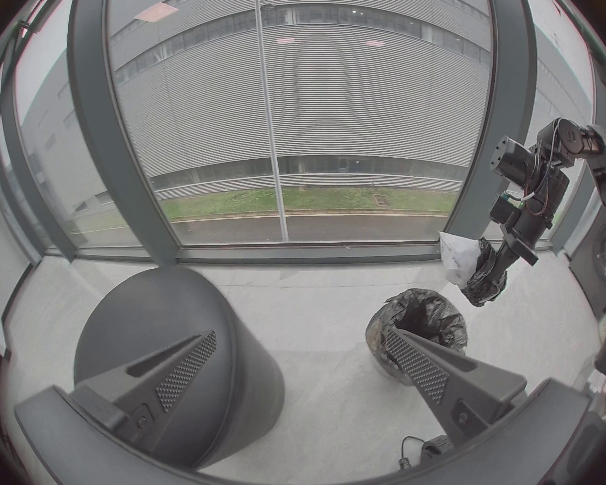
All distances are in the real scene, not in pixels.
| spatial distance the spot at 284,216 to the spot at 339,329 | 50.3 cm |
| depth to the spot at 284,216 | 76.1 cm |
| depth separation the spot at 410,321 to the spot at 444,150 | 8.4 cm |
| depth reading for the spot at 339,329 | 60.6 cm |
